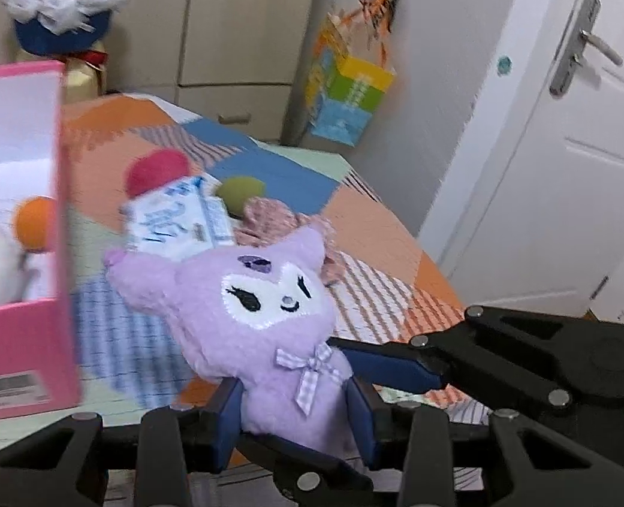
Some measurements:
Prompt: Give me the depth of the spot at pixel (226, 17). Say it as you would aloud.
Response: Forty inches.

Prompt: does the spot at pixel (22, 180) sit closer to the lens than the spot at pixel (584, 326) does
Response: No.

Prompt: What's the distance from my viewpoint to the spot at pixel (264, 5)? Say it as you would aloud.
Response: Forty-one inches.

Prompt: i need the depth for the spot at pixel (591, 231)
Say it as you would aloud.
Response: Forty-four inches.

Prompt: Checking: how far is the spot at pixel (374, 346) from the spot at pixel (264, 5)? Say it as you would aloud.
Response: Forty-four inches.

